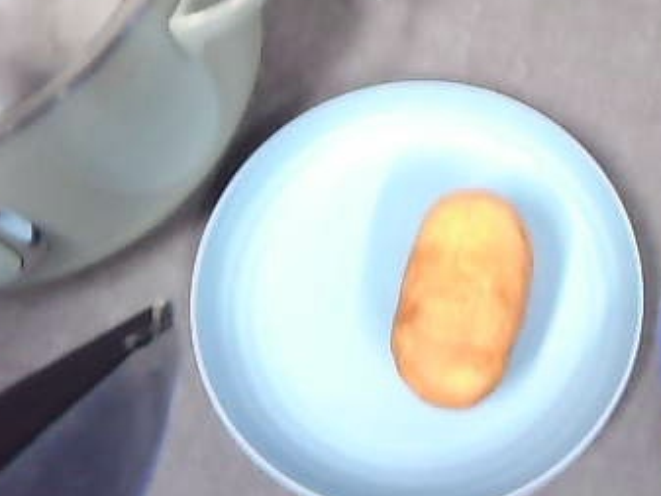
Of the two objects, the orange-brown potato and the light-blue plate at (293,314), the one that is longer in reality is the light-blue plate.
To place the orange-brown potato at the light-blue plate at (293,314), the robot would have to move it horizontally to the left in the image.
